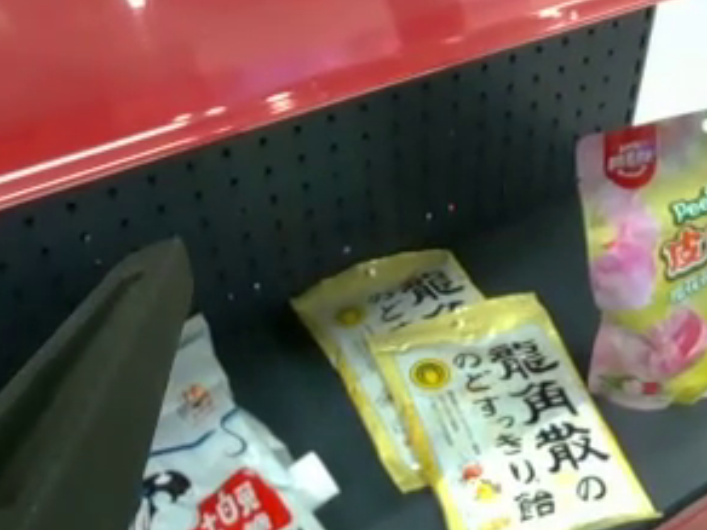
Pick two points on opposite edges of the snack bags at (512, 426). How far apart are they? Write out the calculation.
Physical size ≈ 12.3 cm
Opposite edges: (422, 462), (589, 397)
Size in pixels = sqrt((589 - 422)^2 + (462 - 397)^2) = 179 px
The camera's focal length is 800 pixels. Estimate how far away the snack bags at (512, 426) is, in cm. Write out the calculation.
Depth = focal length * physical size / size in pixels = 800 * 12.3 / 179 = 55.0 cm
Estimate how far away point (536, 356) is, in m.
0.566
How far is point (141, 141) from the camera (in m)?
0.130
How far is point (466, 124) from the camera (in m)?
0.610
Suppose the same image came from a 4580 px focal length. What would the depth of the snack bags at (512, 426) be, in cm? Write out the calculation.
Depth = focal length * physical size / size in pixels = 4580 * 12.3 / 179 = 314.7 cm
